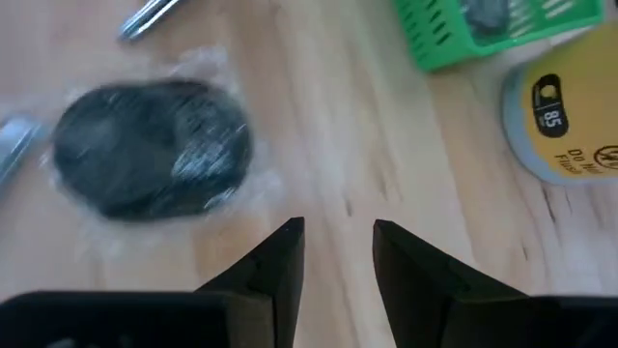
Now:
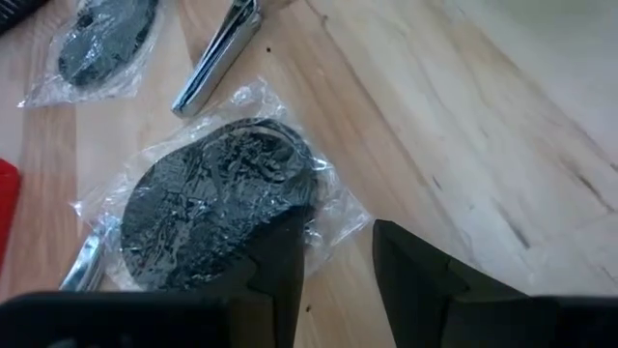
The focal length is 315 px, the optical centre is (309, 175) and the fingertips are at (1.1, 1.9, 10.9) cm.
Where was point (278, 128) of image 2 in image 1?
[228, 99]
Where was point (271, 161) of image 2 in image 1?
[219, 125]
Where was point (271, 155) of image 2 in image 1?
[220, 119]
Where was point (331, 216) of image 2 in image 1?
[257, 187]
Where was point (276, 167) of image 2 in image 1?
[222, 131]
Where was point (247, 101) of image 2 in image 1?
[204, 62]
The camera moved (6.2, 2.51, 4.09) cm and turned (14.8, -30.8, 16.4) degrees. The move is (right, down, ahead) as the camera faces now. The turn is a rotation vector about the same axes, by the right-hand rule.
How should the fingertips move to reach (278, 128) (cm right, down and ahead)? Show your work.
Match in image 1: (228, 99)
Lens distortion: small
With the camera's turn undone = (228, 99) rotated by (-14.8, 30.8, -16.4) degrees = (394, 183)
Shift in x = 394 - 278 = 116 px
Pixels from centre = 394 - 309 = 85 px
Depth = (focal length * move right - pixels from centre * move ahead) / shift = (315 * 6.2 - 85 * 4.09) / 116 = (1953 - 347.65) / 116 = 1605.35 / 116 = 13.8 cm
Right of the camera = (x - centre x) * depth / focal length = (278 - 309) * 13.8 / 315 = -1.4 cm
Down from the camera = (y - centre y) * depth / focal length = (128 - 175) * 13.8 / 315 = -2.1 cm
Offset = (right, down, depth) - fingertips = (-1.4, -2.1, 13.8) - (1.1, 1.9, 10.9) = (-2.5, -4.0, 2.9) cm
Would closing now pinch that exact spot? no
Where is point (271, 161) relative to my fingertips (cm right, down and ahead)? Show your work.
Match in image 1: (219, 125)
Lens distortion: small
With the camera's turn undone = (219, 125) rotated by (-14.8, 30.8, -16.4) degrees = (393, 210)
Shift in x = 393 - 271 = 122 px
Pixels from centre = 393 - 309 = 84 px
Depth = (focal length * move right - pixels from centre * move ahead) / shift = (315 * 6.2 - 84 * 4.09) / 122 = (1953 - 343.56) / 122 = 1609.44 / 122 = 13.2 cm
Right of the camera = (x - centre x) * depth / focal length = (271 - 309) * 13.2 / 315 = -1.6 cm
Down from the camera = (y - centre y) * depth / focal length = (161 - 175) * 13.2 / 315 = -0.6 cm
Offset = (right, down, depth) - fingertips = (-1.6, -0.6, 13.2) - (1.1, 1.9, 10.9) = (-2.7, -2.5, 2.3) cm
Would closing now pinch that exact spot? no
